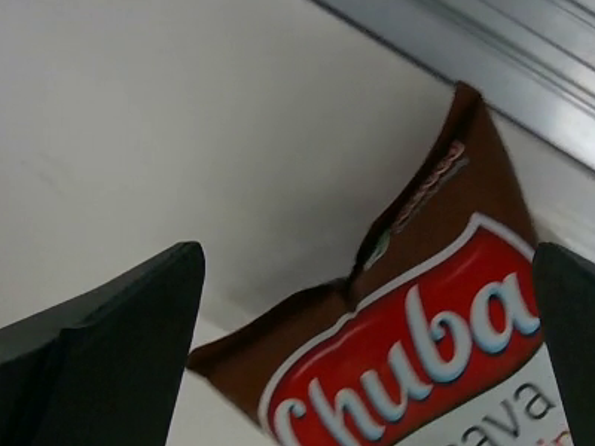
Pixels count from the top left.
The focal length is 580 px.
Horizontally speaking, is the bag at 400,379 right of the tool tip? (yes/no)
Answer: Yes.
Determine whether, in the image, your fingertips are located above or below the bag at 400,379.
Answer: In the image, the fingertips are above the bag at 400,379.
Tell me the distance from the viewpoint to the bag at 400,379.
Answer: That's 21.1 cm.
